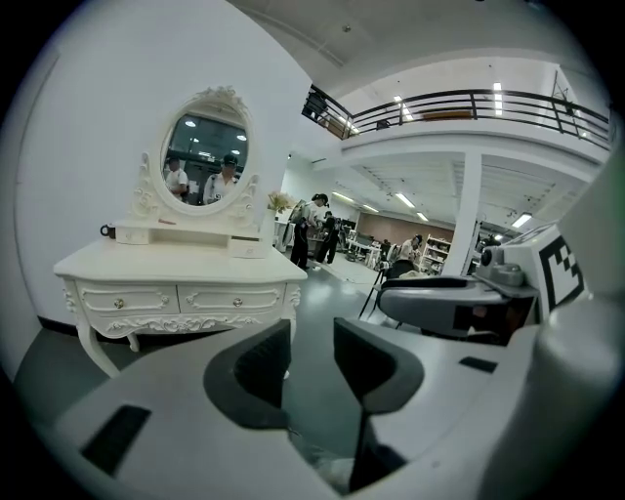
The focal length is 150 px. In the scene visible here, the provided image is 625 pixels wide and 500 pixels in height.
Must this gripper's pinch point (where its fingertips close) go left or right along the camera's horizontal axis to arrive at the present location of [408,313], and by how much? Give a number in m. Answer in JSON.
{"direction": "right", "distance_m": 0.069}

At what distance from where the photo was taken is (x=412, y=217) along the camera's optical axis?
482.9 cm

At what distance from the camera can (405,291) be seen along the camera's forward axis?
106mm

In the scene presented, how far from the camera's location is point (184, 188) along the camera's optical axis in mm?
595

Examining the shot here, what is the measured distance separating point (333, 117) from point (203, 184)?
330.7cm

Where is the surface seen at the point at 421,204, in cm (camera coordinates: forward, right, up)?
(440.1, 382.1, 162.1)

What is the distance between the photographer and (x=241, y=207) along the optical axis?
0.751m

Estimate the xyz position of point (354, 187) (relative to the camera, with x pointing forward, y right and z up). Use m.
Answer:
(4.558, 1.384, 2.066)

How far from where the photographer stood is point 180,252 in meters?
0.507

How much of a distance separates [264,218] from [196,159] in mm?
505

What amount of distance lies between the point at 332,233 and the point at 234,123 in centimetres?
348.4

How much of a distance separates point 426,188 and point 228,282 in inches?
181.90

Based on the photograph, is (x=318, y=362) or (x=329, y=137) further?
(x=329, y=137)

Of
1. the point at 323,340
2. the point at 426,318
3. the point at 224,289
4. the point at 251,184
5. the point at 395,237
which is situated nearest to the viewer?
the point at 426,318

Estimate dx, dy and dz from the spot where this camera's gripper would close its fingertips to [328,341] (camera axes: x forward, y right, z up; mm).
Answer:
(1120, 135, -786)

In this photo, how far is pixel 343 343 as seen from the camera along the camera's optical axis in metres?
0.084

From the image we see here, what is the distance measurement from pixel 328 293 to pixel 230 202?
1.918 m

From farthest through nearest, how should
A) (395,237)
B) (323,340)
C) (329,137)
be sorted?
(395,237) → (329,137) → (323,340)

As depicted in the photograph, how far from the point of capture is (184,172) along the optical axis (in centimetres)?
57.0

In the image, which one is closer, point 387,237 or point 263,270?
point 263,270

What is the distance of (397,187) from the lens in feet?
12.527

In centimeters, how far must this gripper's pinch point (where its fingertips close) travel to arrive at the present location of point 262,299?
49.6

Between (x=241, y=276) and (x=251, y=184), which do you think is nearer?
(x=241, y=276)

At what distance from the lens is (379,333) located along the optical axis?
2.64 inches

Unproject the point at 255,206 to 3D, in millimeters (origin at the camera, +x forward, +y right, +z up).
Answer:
(841, -350, 267)

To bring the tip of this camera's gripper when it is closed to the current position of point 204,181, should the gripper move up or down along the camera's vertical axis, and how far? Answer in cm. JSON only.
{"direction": "up", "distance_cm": 42.8}

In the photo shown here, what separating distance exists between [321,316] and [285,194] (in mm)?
1375
